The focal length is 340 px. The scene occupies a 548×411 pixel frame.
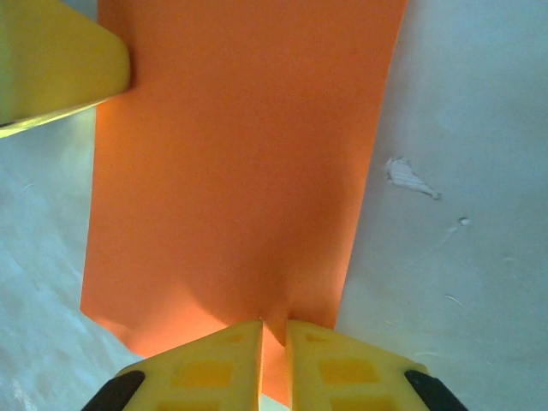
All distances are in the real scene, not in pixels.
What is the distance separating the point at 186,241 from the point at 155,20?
6.6cm

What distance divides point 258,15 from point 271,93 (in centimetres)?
1.9

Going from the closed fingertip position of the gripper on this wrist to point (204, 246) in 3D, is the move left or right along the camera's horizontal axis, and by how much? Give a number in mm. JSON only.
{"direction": "left", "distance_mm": 22}

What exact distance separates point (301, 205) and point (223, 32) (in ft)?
0.164

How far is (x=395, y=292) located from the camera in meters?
0.079

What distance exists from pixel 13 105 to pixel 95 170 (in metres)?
0.045

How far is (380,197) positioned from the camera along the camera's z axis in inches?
3.06

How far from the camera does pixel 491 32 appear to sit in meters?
0.064

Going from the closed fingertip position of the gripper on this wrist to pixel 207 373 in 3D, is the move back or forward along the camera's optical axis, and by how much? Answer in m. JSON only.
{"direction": "back", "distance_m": 0.023}

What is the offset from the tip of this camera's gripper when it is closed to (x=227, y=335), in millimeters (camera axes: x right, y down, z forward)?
(-12, -5, -13)

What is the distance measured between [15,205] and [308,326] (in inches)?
5.75

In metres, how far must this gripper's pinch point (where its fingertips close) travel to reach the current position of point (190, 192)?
0.049

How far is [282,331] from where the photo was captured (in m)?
0.094

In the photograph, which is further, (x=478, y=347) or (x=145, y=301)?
(x=145, y=301)

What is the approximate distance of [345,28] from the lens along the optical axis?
2.93 inches

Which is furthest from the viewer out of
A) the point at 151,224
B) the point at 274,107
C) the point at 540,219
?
the point at 151,224

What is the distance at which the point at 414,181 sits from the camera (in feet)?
0.242

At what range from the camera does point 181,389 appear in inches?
2.34

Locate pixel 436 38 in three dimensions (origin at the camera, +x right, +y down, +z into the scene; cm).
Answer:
(3.3, -3.5, 6.8)

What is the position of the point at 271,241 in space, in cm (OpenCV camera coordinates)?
(-0.1, 0.9, 9.1)

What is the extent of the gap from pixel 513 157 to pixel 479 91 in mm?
15

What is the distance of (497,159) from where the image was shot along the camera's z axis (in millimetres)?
66

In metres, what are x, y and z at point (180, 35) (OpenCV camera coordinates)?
(-0.026, -0.049, 0.094)

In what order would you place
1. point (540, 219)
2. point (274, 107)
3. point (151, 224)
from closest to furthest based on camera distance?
point (540, 219) → point (274, 107) → point (151, 224)

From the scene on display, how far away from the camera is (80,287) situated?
138mm

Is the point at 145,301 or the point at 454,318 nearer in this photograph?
the point at 454,318
